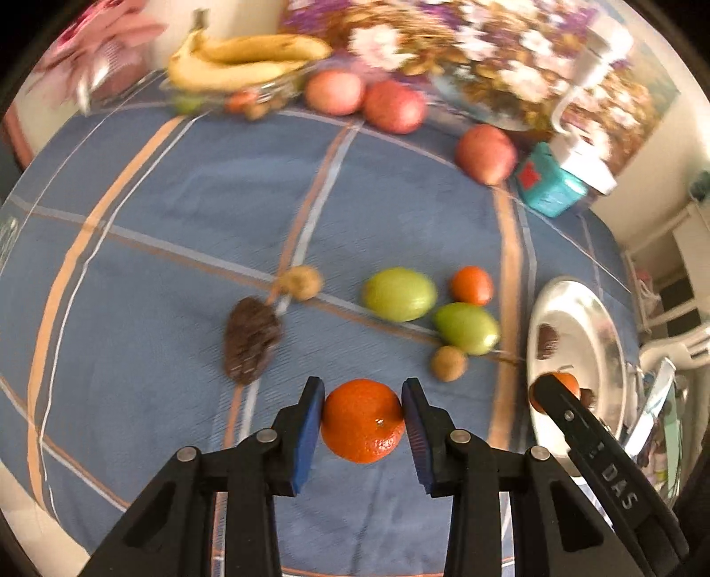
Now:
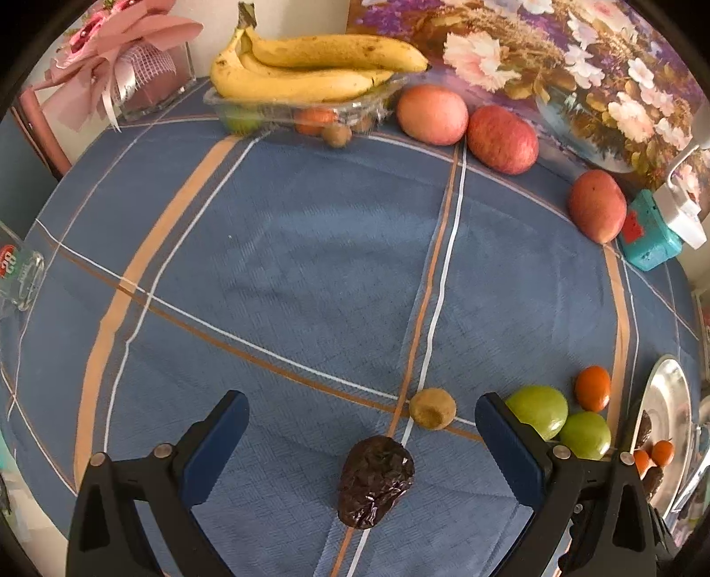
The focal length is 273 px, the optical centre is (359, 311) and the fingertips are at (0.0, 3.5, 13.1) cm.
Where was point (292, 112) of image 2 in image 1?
[224, 95]
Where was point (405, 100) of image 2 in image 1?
[311, 83]
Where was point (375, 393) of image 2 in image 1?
[258, 272]
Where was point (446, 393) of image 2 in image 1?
[311, 270]
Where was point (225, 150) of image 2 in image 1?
[172, 126]
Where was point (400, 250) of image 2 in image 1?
[291, 182]
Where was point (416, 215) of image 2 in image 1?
[306, 159]
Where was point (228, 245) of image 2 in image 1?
[167, 187]
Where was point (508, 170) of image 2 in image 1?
[394, 129]
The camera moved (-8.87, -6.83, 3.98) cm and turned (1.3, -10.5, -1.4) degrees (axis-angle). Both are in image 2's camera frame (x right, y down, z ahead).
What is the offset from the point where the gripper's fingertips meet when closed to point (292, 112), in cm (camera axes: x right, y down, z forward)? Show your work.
Same point in image 1: (224, 95)
Lens distortion: too large to triangulate
Estimated depth ≈ 17.6 cm
Right of the camera ≈ -5.5 cm
Down from the camera ≈ -16.4 cm
From the fingertips = (right, down, depth) − fingertips = (-5.5, -16.4, 17.6) − (0.0, 3.5, 13.1) = (-5.5, -19.9, 4.5) cm
Between the fingers? no
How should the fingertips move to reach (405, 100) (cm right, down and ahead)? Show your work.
Same point in image 1: (311, 83)
Lens distortion: too large to triangulate
Estimated depth ≈ 19.8 cm
Right of the camera ≈ 4.4 cm
Down from the camera ≈ -19.8 cm
From the fingertips = (right, down, depth) − fingertips = (4.4, -19.8, 19.8) − (0.0, 3.5, 13.1) = (4.4, -23.3, 6.7) cm
Between the fingers? no
